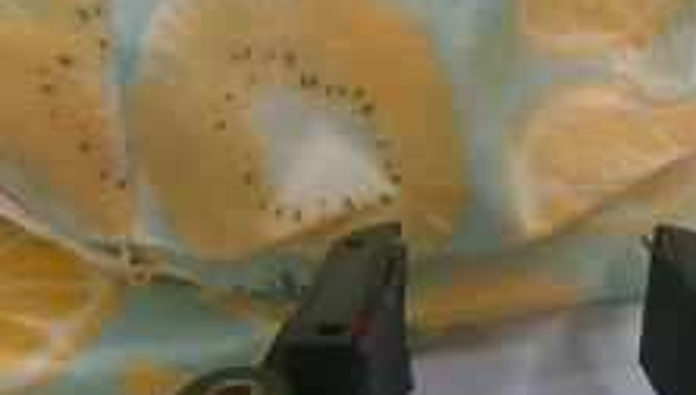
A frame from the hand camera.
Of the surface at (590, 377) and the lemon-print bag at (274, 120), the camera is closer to the lemon-print bag at (274, 120).
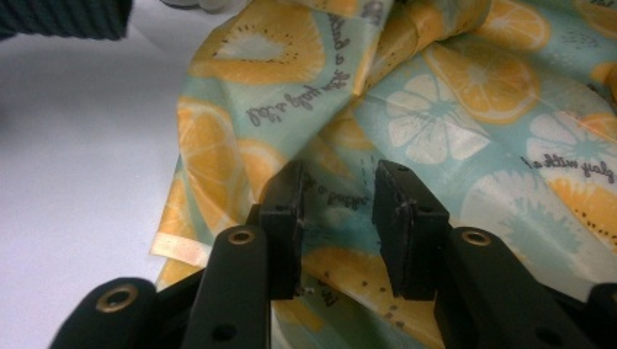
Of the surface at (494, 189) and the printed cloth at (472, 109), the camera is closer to the surface at (494, 189).
